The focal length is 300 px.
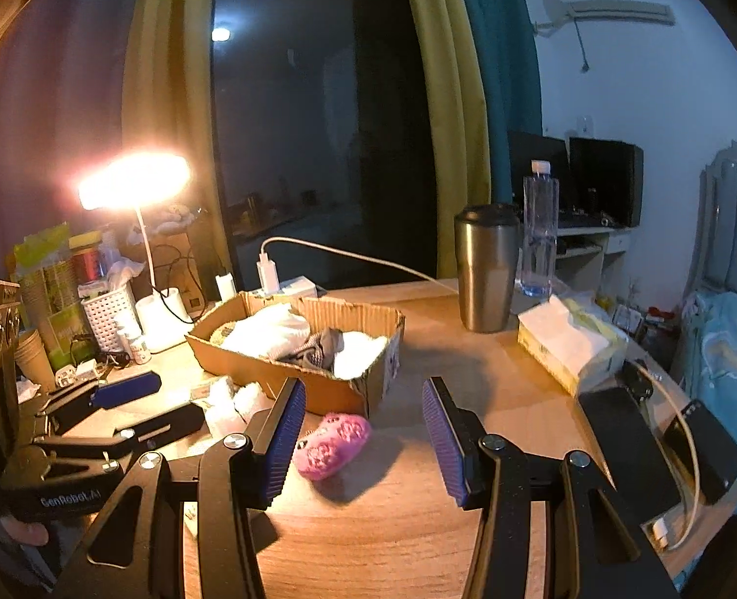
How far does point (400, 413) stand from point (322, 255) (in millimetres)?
716

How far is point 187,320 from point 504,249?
21.02 inches

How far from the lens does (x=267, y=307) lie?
39.8 centimetres

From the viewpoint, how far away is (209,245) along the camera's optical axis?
1.967 feet

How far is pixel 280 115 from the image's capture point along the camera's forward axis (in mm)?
749

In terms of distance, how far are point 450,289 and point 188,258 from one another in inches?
19.79

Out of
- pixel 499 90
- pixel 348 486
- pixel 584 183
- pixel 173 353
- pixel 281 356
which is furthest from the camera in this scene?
pixel 584 183

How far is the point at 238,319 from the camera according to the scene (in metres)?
0.43

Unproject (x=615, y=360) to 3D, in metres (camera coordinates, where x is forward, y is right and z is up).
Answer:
(0.250, 0.279, -0.067)

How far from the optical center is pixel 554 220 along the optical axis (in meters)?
0.41

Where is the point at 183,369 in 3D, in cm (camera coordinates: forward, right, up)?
(37.8, -27.5, -10.3)

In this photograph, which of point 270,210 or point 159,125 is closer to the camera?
point 159,125

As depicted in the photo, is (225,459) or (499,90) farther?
(499,90)

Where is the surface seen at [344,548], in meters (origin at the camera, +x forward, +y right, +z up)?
(0.161, -0.016, -0.179)

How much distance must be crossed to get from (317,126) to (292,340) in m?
0.74

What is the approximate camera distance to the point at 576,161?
1.26 meters

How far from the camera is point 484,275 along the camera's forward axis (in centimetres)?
35.9

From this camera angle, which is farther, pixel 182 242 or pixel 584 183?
pixel 584 183

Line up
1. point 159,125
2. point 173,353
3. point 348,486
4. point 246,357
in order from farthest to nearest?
point 159,125
point 173,353
point 246,357
point 348,486

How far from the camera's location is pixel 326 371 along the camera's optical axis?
0.31 metres

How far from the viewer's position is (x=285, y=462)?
0.08m

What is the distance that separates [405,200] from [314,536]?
0.96 m

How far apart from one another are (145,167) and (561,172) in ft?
5.66
